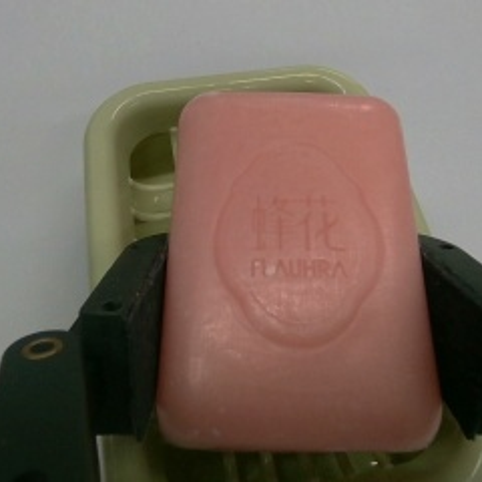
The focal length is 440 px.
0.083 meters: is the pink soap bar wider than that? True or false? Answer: False
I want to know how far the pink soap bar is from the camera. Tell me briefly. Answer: Looks like 0.067 meters.
